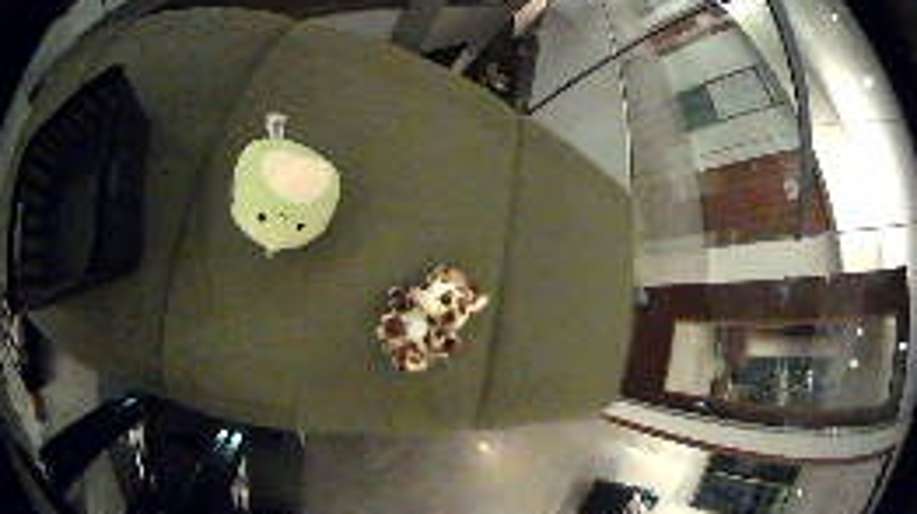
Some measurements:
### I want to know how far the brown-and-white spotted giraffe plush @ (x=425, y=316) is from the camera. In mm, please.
Approx. 370 mm.

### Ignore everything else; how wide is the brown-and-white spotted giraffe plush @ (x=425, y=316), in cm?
Approx. 15.2 cm.

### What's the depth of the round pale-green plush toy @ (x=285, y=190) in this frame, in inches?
Approx. 9.4 in.

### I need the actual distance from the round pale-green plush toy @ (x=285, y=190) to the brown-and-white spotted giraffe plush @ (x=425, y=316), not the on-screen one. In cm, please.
Approx. 24.1 cm.

